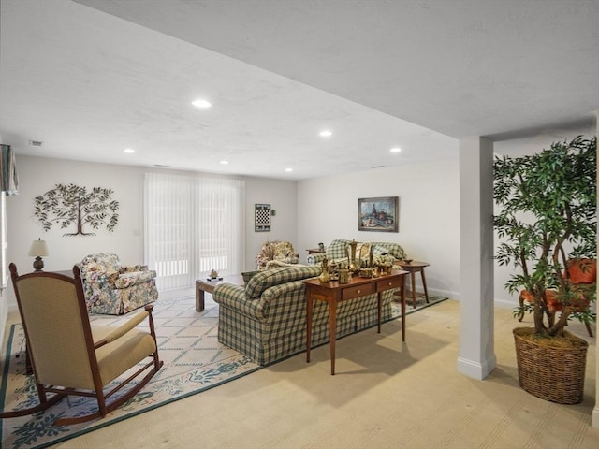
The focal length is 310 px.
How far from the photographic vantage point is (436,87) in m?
1.84

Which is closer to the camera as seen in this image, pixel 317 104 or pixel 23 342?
pixel 317 104

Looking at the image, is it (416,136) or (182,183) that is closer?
(416,136)

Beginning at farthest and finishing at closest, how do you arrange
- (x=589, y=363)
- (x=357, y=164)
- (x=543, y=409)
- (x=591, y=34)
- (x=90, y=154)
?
(x=357, y=164) → (x=90, y=154) → (x=589, y=363) → (x=543, y=409) → (x=591, y=34)

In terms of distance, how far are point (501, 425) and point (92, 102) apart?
13.6 ft

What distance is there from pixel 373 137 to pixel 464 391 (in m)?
2.93

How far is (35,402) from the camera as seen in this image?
2502 mm

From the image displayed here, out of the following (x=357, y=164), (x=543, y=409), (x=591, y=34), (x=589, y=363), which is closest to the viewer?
(x=591, y=34)

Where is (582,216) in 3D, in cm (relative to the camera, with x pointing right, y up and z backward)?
(221, 6, -244)

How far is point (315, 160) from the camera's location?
5.62m

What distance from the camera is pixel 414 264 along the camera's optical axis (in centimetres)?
530

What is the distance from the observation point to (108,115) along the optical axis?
122 inches

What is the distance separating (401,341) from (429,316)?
1179mm

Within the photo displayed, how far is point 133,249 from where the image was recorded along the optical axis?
6.10 m

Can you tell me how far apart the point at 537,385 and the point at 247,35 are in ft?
10.6

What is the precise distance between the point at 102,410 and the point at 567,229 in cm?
376

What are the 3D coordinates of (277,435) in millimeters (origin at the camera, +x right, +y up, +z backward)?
(-148, -1423, -2104)

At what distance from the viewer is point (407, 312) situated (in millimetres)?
4793

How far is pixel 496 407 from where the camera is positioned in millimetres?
2398

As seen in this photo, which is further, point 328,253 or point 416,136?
point 328,253

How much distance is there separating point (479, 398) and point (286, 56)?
113 inches

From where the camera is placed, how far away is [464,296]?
2.95 metres

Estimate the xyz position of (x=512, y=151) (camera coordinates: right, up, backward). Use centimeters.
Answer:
(260, 90, -380)
